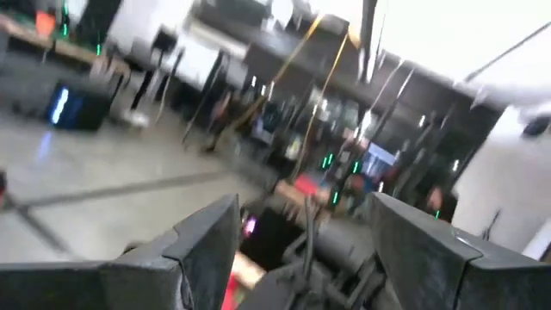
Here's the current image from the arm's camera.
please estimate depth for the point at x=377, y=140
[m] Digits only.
4.3
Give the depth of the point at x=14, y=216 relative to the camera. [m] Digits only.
1.7
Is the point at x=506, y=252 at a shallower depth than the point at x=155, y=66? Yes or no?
Yes.
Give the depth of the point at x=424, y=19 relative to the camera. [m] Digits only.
3.0
